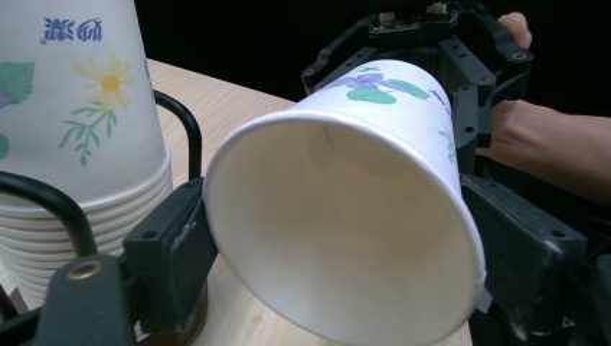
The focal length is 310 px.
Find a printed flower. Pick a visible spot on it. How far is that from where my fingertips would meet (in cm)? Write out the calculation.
Where the fingertips would meet: at (332, 193), depth ≈ 11.4 cm
Printed flower: at (111, 77), depth ≈ 10.3 cm
Forward = object depth − fingertip depth = 10.3 − 11.4 = -1.1 cm
Right of the fingertips ≈ -7.4 cm
Down from the fingertips ≈ -3.9 cm
Distance = √(forward² + right² + down²) = √((-1.1)² + (-7.4)² + (-3.9)²) = 8.4 cm
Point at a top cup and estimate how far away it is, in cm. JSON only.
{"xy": [81, 140], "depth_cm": 10.3}
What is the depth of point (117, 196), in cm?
11.8
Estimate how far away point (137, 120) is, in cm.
11.7
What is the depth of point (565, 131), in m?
0.261
